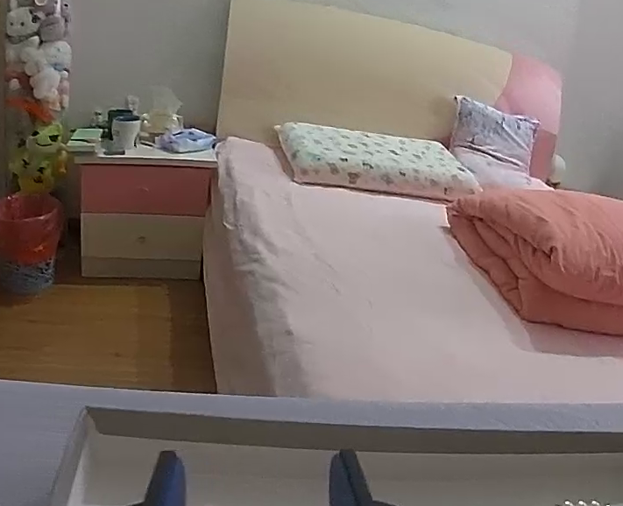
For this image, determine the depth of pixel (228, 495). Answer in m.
Pixel (228, 495) sits about 0.215 meters away.
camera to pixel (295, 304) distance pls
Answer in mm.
Approximately 1029 millimeters.
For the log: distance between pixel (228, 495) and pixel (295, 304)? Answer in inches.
Roughly 32.1 inches.
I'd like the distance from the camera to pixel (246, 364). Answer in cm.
Close to 105.3 centimeters.
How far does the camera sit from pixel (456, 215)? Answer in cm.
Pixel (456, 215) sits about 154.2 centimeters away.
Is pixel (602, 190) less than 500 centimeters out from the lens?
yes
